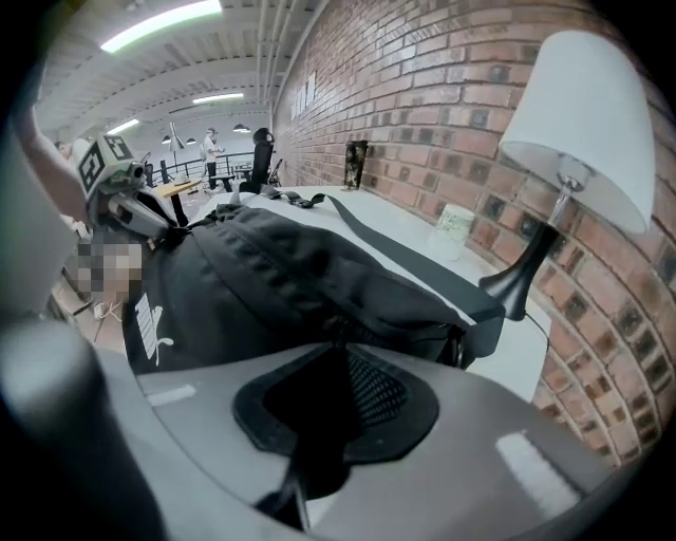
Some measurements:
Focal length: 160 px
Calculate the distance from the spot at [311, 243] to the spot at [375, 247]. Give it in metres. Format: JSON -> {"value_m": 0.136}
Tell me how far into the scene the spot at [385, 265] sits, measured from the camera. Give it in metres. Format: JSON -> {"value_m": 0.224}
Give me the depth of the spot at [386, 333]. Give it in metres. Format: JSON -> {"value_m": 0.108}
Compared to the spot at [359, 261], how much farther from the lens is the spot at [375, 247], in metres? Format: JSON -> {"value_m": 0.114}
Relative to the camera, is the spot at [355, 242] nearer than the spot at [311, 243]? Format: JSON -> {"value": false}
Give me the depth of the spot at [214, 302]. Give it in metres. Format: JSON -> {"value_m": 0.098}
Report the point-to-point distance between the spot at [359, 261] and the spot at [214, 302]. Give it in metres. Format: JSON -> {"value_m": 0.123}
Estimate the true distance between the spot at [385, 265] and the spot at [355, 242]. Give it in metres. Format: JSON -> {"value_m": 0.072}
